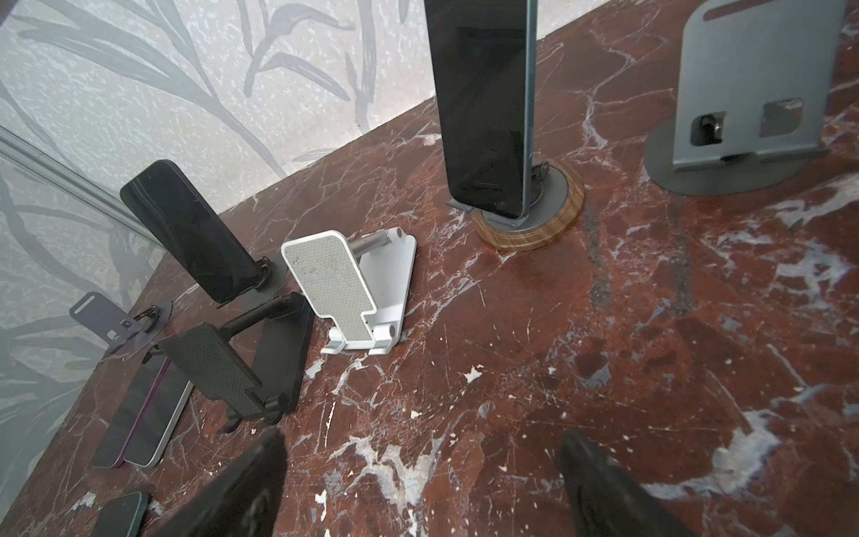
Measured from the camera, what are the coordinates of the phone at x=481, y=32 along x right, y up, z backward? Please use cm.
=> (3.4, 11.9, -16.1)
